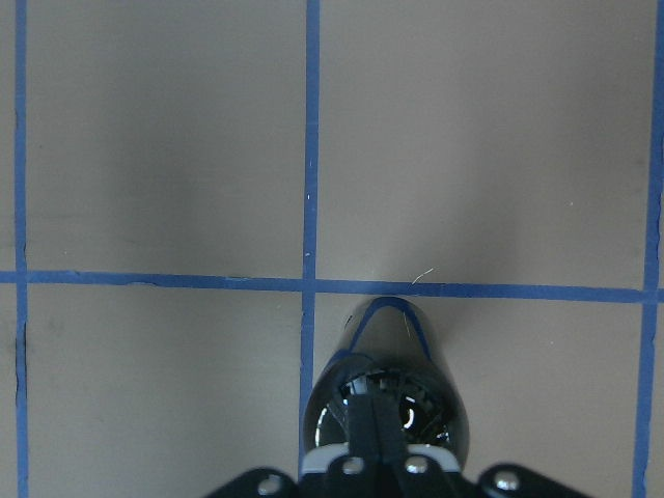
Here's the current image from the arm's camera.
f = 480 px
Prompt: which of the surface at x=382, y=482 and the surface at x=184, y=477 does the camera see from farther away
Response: the surface at x=184, y=477

